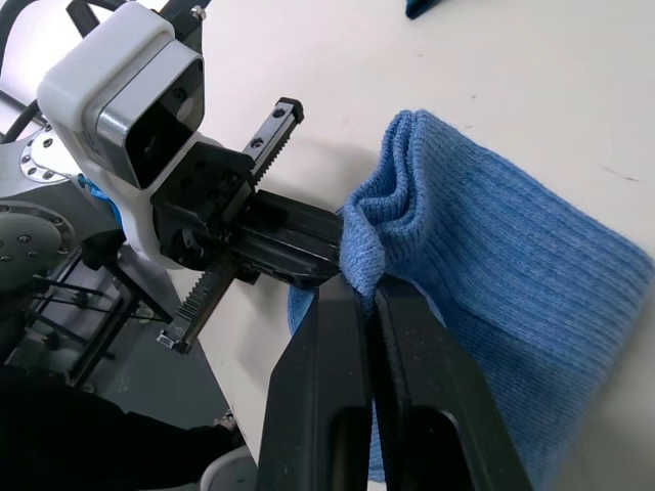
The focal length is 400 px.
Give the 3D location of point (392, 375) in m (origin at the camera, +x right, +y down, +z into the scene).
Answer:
(0.010, 0.021, 0.063)

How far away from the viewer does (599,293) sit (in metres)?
0.101

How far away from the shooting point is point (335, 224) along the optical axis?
0.156m

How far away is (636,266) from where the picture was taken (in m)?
0.101

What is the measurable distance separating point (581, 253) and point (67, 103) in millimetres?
145

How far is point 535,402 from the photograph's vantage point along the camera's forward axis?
0.332ft

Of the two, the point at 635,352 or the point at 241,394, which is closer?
the point at 635,352

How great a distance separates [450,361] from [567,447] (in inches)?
2.52

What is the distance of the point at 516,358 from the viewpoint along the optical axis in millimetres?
104

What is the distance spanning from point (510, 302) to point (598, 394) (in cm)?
3.1

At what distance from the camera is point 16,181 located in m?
0.200

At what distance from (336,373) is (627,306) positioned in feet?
0.278

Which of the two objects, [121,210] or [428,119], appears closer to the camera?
[428,119]

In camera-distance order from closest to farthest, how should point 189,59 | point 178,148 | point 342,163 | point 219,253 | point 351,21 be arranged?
point 189,59 < point 178,148 < point 219,253 < point 342,163 < point 351,21

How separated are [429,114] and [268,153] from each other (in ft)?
0.299

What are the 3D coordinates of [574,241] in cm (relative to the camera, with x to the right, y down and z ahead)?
(6.5, 0.0, 10.4)

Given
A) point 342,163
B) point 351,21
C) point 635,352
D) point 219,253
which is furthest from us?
point 351,21

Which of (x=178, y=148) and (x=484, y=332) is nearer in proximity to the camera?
(x=484, y=332)

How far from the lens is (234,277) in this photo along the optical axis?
0.191 meters

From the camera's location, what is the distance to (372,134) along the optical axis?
214 mm

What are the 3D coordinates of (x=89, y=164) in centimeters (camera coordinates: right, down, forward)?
(-8.4, -2.8, 14.0)

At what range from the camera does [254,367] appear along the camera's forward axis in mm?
187

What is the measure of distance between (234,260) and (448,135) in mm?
114
